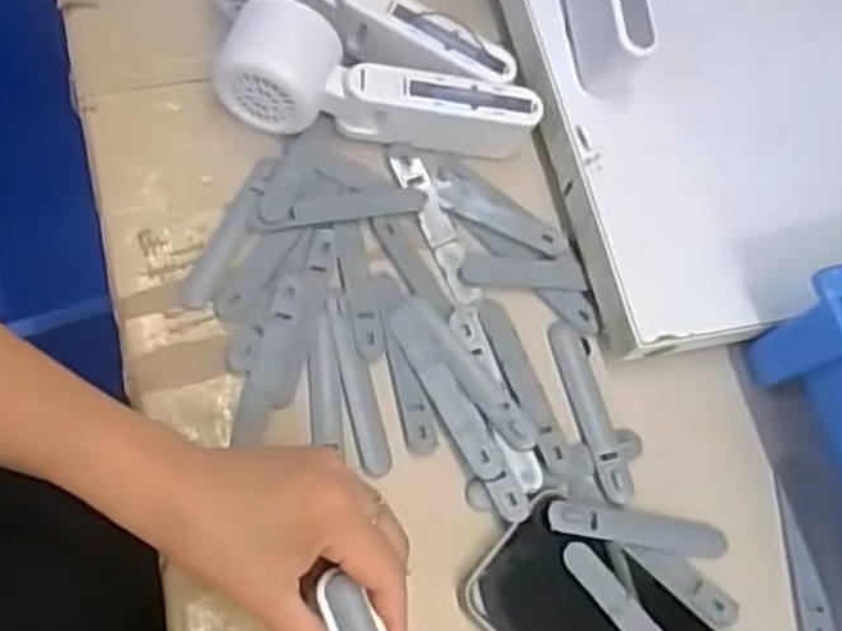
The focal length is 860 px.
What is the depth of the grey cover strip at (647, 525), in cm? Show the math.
Opposite edges: (547, 509), (726, 550)
Real size ~ 9.0 cm
Size in pixels = sqrt((726 - 547)**2 + (550 - 509)**2) = 184 px
Distance from the camera = focal length * real size / size in pixels = 860 * 9.0 / 184 = 42.1 cm
